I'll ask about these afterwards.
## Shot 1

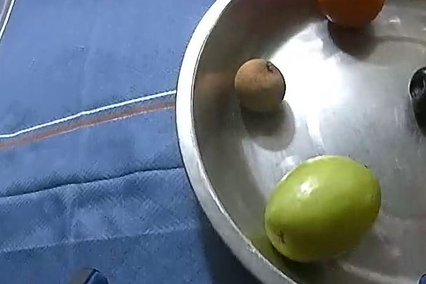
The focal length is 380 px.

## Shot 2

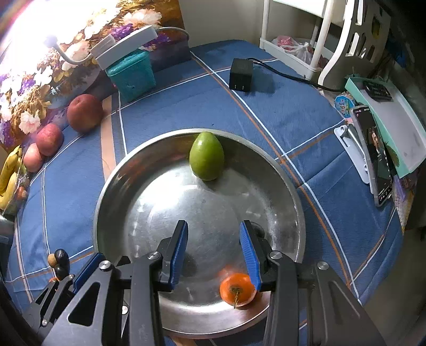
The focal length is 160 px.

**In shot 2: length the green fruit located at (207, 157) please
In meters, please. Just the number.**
0.053

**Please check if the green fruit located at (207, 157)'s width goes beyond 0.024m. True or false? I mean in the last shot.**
true

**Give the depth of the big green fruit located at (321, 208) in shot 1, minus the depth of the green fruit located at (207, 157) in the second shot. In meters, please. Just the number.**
-0.025

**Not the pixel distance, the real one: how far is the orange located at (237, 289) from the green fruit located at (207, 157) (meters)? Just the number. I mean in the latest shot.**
0.132

